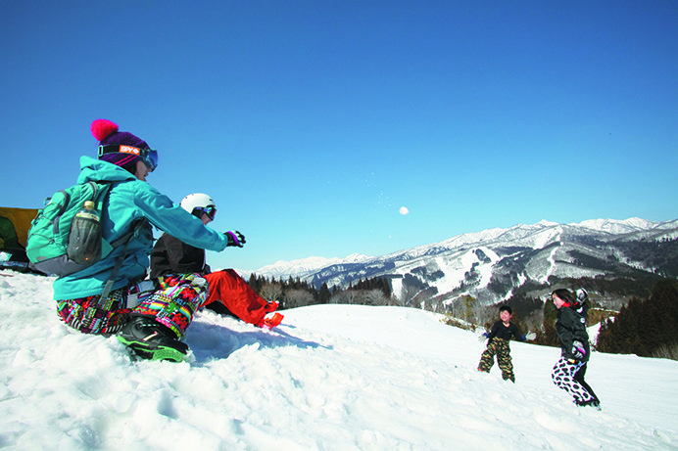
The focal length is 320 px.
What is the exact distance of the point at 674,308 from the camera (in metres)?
46.8

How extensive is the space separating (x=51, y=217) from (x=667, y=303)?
7078 centimetres

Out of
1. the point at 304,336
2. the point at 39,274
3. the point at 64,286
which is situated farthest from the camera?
the point at 39,274

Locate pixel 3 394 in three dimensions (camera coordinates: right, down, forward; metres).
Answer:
(-1.63, 0.82, 1.53)

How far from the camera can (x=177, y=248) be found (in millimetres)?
4152

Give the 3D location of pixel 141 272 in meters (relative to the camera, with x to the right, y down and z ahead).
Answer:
(-1.70, 0.41, 2.72)

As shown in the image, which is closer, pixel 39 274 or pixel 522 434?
pixel 522 434

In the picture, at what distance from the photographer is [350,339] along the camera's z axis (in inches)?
260

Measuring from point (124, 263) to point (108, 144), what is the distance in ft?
3.46

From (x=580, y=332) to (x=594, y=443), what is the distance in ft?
10.2

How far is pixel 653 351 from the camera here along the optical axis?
44656 mm

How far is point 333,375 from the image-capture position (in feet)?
9.89

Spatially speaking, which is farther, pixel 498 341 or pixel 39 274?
pixel 39 274

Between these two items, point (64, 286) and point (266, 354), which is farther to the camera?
point (266, 354)

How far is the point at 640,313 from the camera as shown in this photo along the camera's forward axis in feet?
163

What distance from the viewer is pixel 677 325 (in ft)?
148

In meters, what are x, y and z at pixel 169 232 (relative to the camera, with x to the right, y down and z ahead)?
(-1.36, 0.06, 2.54)

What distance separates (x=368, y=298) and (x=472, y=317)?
2354 centimetres

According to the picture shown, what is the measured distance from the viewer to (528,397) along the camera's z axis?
12.1 feet

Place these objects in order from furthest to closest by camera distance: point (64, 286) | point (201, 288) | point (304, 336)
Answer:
point (304, 336) → point (201, 288) → point (64, 286)

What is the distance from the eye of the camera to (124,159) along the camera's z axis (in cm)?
270

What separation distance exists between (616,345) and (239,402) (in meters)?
68.1

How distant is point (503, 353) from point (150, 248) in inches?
261
